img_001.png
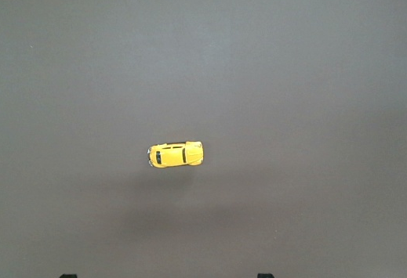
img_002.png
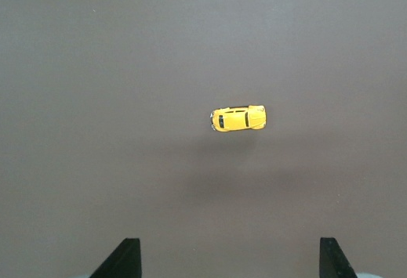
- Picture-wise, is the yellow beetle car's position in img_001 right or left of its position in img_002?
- Left
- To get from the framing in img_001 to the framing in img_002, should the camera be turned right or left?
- Left
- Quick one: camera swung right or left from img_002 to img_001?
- Right
